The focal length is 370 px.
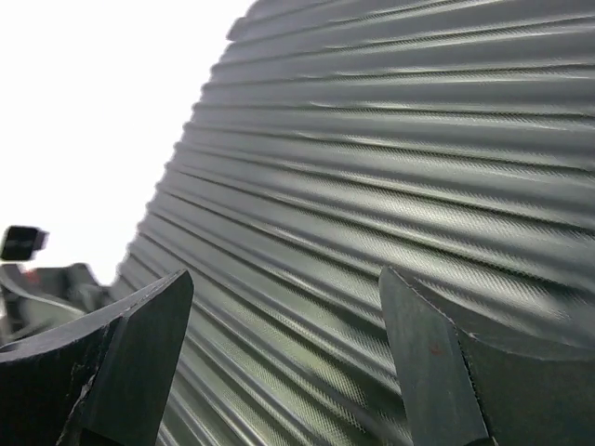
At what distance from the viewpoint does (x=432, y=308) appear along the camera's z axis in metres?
0.096

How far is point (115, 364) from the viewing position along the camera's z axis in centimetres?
8.7

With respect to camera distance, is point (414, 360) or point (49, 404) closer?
point (49, 404)

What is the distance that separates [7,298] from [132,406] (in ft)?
1.103

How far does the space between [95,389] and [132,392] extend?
19 millimetres

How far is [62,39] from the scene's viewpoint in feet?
1.795

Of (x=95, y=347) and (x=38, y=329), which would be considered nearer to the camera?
(x=95, y=347)

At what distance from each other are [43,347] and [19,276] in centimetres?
36.5

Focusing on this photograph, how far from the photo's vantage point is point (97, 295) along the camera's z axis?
0.388 meters

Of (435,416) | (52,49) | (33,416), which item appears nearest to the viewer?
(33,416)

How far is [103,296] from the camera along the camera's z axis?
38.5cm

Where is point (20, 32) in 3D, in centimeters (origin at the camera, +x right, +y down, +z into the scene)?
(-40.3, -26.5, 53.1)

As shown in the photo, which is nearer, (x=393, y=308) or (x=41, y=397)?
(x=41, y=397)

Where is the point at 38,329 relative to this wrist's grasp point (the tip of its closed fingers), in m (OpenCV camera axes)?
(-0.231, 0.081, 0.178)

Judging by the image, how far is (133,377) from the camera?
9.5cm

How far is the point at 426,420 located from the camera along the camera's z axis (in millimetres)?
99

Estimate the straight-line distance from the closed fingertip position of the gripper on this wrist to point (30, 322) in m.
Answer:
0.316

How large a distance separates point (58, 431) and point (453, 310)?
0.295 ft

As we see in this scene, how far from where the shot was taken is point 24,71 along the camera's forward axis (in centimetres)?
54.1

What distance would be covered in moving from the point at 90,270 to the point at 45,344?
393 millimetres

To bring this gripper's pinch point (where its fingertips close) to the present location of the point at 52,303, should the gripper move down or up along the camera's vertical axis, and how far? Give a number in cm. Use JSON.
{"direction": "down", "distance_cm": 5.8}

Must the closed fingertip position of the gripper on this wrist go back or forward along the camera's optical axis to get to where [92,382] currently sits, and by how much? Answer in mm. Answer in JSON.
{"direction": "back", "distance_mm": 72}

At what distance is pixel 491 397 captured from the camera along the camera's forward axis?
0.213 ft

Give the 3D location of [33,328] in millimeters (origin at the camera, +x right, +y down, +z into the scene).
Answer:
(-241, 99, 328)

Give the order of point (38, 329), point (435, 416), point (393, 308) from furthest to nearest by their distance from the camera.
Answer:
point (38, 329)
point (393, 308)
point (435, 416)

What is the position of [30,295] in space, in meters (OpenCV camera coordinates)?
(-0.252, 0.073, 0.339)

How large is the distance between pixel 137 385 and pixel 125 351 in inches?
0.50
